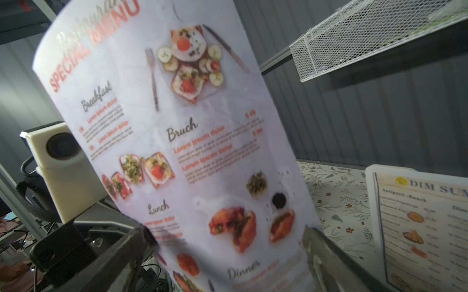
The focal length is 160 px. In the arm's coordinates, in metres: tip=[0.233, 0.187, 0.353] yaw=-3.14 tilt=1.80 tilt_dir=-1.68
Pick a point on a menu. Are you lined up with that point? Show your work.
Menu: pixel (147, 71)
Where the gripper would land if lowered straight down: (227, 236)
Gap right in the image ≈ 0.003 m
Gap up in the image ≈ -0.004 m
Image right, in the arm's axes = (cos(yaw), sin(yaw)) = (cos(-3.14), sin(-3.14)) = (-1.000, -0.002)
Image up, in the arm's axes = (-sin(yaw), cos(yaw)) = (0.002, -1.000)
Move = gap right · image right + gap up · image up = 0.003 · (-1.000, -0.002) + (-0.004) · (0.002, -1.000) = (-0.003, 0.004) m
Goal = tip + move = (0.233, 0.187) + (-0.003, 0.004) = (0.230, 0.191) m
Length of the move = √((-0.003)² + 0.004²) = 0.005 m
Lined up (within 0.02 m)? 0.005 < 0.02, so yes
